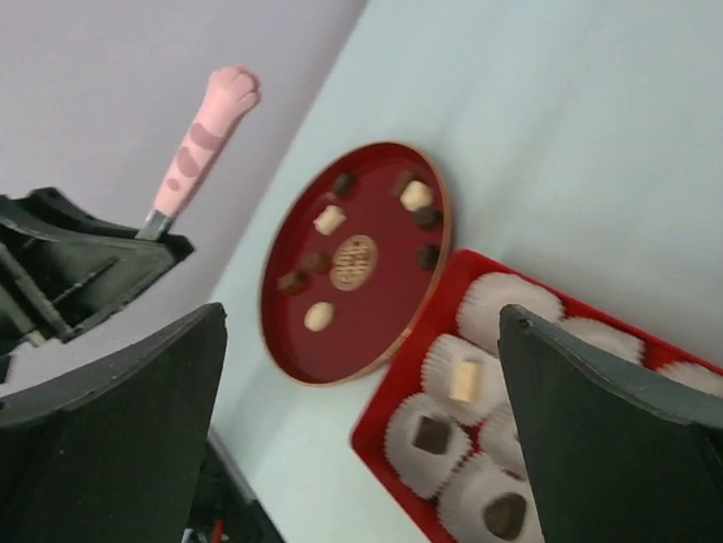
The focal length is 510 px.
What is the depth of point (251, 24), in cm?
77.8
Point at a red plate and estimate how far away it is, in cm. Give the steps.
Pixel: (375, 316)
Edges: (291, 375), (416, 152)
Apparent span = sqrt((416 - 291)^2 + (375 - 152)^2) = 256 px
Physical span: about 29.5 cm
Distance = focal length * physical span / apparent span = 510 * 29.5 / 256 = 58.8 cm
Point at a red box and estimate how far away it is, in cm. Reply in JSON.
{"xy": [401, 383], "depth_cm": 44.9}
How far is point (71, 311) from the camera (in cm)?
31.8
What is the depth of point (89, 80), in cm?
68.0
